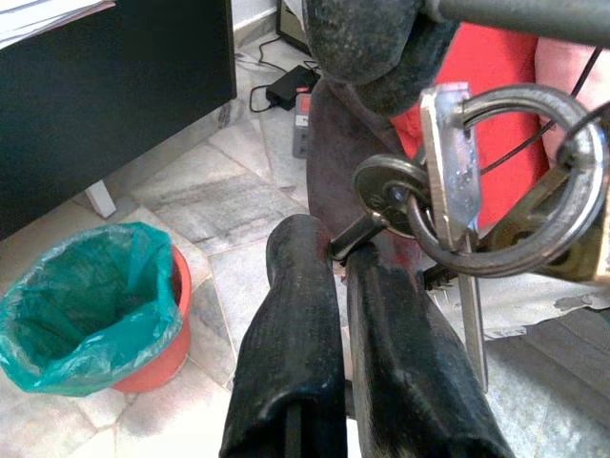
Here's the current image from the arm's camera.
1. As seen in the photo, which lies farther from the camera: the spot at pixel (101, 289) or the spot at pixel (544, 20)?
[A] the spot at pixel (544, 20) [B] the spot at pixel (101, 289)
B
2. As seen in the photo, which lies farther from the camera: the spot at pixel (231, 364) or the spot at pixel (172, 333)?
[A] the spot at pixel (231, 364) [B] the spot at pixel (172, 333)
A
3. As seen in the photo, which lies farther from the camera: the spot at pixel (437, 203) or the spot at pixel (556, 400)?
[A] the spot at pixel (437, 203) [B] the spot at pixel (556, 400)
B
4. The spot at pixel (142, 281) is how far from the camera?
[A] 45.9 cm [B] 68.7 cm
B
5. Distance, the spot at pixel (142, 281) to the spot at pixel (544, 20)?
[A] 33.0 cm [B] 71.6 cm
B
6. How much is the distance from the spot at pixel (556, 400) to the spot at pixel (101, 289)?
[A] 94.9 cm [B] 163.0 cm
A
